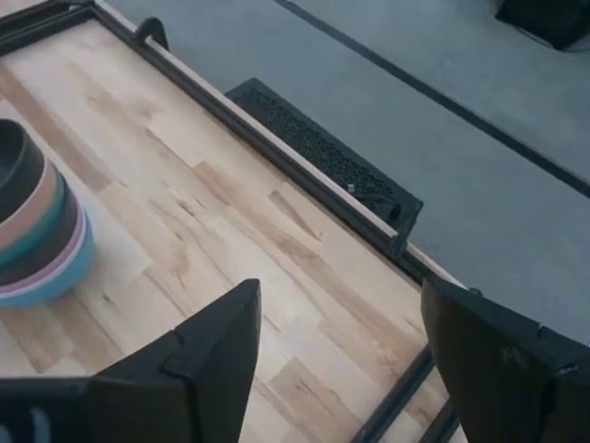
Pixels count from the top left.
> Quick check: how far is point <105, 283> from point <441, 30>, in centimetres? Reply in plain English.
The 3D distance between point <105, 283> and point <441, 30> comes to 250.0 cm.
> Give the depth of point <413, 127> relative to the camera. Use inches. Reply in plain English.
The camera sees point <413, 127> at a depth of 75.6 in.
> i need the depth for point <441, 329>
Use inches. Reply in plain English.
Point <441, 329> has a depth from the camera of 3.6 in.
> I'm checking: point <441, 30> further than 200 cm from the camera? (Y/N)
Y
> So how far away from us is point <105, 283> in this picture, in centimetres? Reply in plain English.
The camera sees point <105, 283> at a depth of 50.8 cm.
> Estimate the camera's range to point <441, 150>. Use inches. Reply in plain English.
In camera coordinates, point <441, 150> has a depth of 72.6 in.
